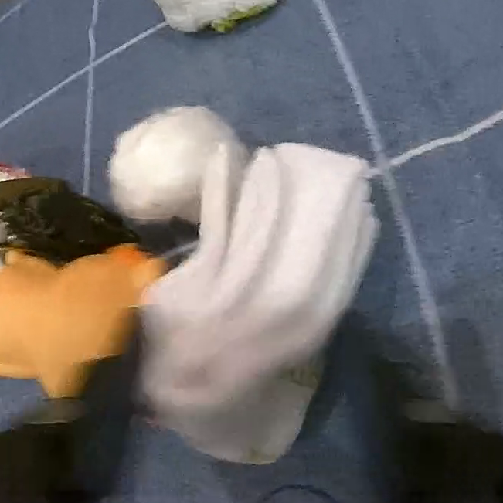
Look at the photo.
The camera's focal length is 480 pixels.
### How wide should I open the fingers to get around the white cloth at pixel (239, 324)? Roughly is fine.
Measured across, the white cloth at pixel (239, 324) comes to 39 mm.

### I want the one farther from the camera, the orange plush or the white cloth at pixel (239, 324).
Between the white cloth at pixel (239, 324) and the orange plush, the one that lies farther from the camera is the orange plush.

